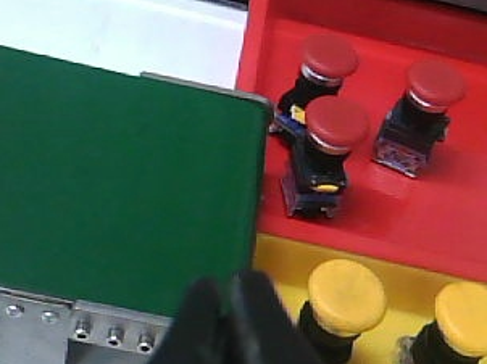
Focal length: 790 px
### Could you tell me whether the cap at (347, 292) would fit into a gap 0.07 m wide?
Yes.

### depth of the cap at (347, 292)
Looks like 0.372 m.

